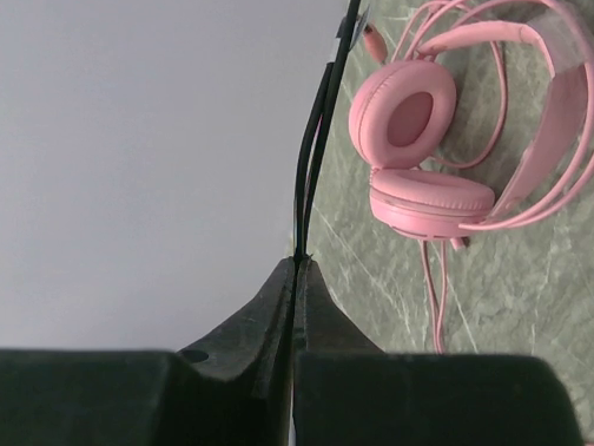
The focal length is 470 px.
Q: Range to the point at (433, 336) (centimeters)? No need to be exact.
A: 52
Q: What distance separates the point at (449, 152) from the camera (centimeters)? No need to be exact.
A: 45
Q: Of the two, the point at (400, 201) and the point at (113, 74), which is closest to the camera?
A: point at (400, 201)
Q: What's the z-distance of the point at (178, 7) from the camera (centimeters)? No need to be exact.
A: 54
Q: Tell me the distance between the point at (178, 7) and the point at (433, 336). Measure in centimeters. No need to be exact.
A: 48
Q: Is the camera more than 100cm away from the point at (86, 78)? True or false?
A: False
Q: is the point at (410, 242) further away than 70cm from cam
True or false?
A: False
